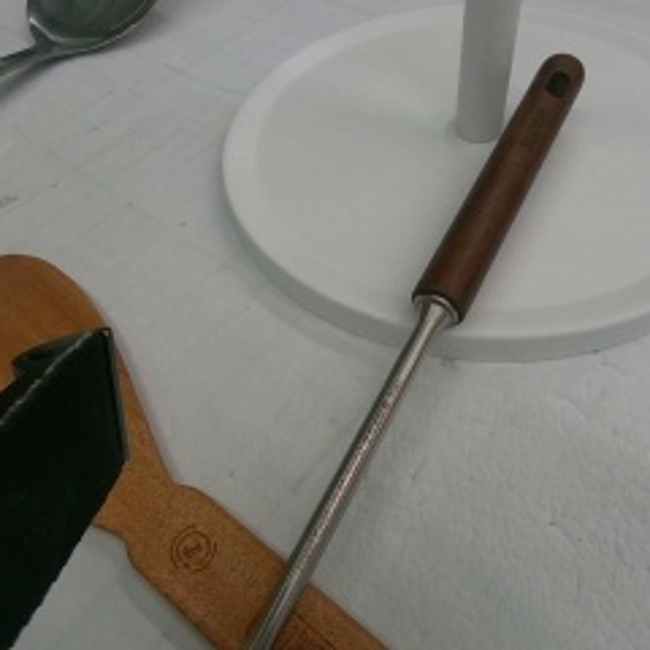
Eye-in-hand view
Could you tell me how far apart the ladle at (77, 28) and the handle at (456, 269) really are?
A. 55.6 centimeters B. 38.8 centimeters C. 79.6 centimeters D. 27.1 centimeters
D
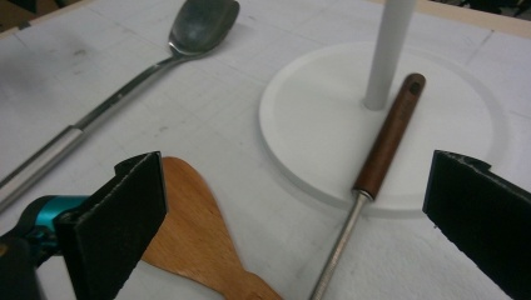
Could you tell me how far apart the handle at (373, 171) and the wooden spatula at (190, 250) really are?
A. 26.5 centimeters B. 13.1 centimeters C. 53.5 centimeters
B
